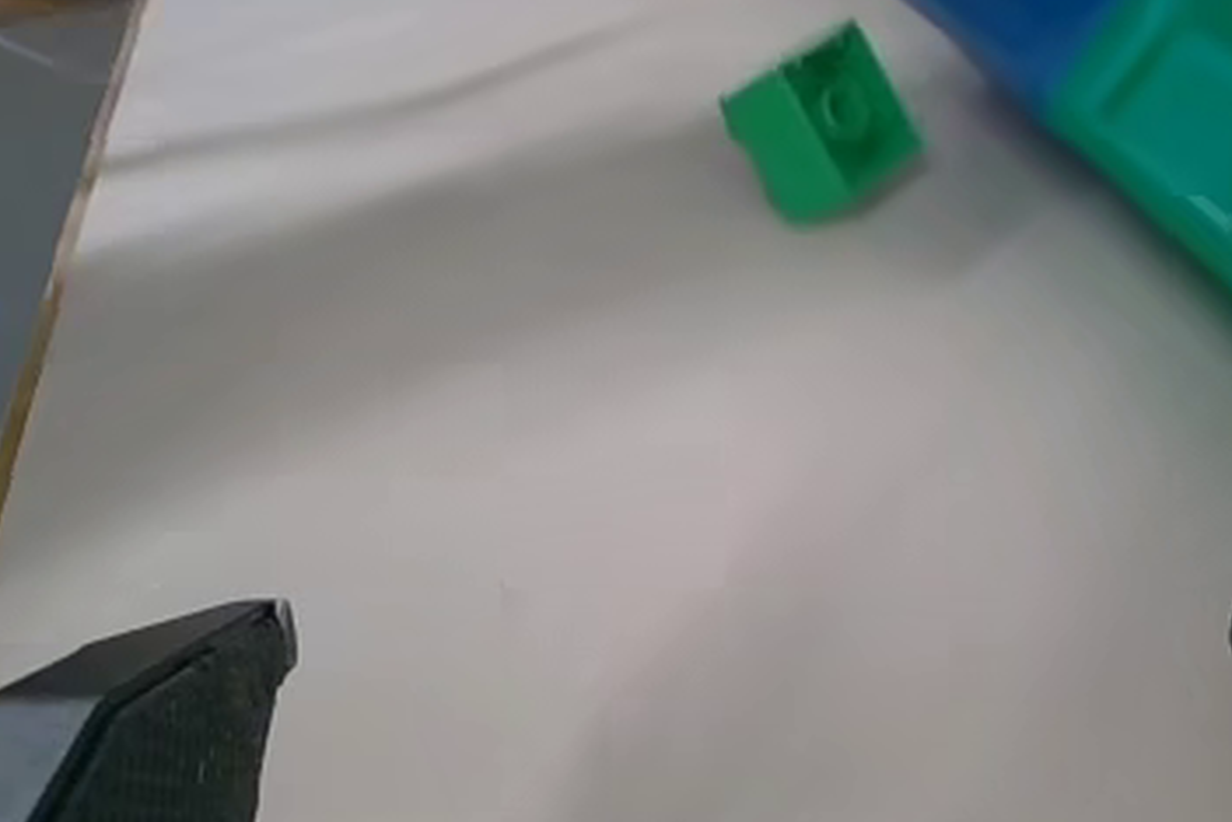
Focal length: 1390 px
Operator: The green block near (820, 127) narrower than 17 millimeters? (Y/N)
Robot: N
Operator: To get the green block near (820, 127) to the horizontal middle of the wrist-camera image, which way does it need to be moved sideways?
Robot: Left
